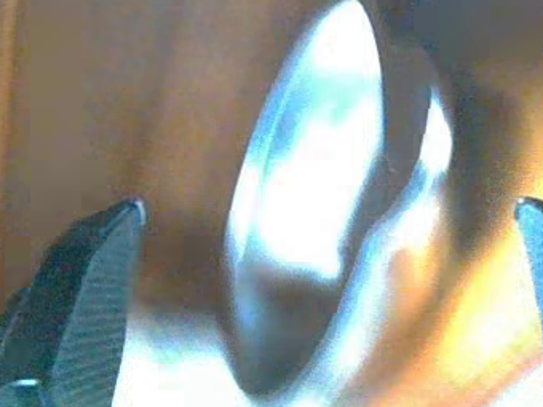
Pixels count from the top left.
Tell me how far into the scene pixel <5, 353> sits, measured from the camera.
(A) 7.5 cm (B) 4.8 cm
A
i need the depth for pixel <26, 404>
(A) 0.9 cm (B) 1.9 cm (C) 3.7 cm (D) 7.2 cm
D
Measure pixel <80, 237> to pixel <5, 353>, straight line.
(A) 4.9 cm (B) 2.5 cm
B
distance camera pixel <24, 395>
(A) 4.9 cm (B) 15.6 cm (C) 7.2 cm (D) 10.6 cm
C
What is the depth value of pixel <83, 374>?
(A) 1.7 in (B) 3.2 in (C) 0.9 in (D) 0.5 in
B
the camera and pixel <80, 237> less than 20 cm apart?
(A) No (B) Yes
B
